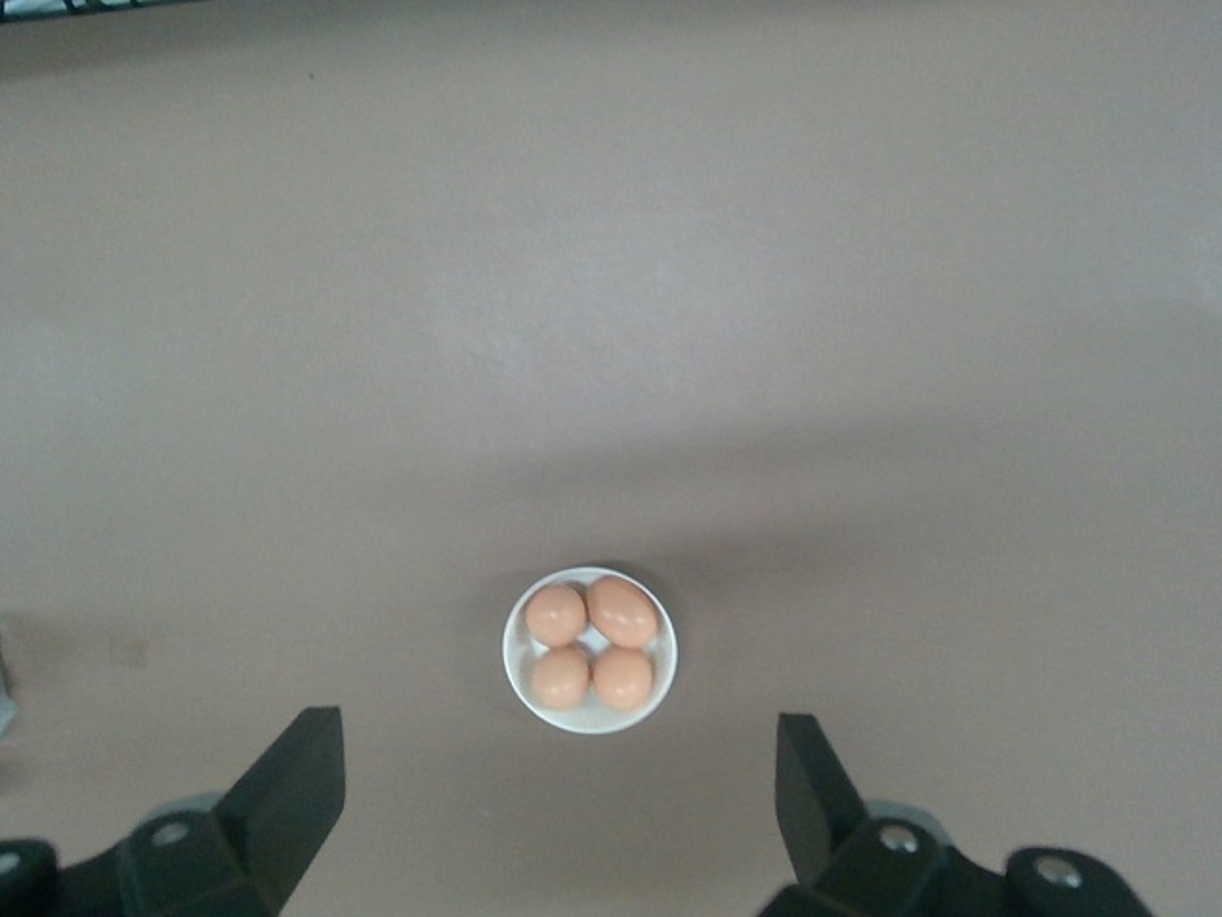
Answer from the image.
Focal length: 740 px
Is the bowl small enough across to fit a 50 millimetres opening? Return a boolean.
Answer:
false
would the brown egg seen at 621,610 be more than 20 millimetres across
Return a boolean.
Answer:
true
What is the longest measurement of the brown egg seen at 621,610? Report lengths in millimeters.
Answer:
55 millimetres
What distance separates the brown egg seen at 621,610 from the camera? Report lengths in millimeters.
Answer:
507 millimetres
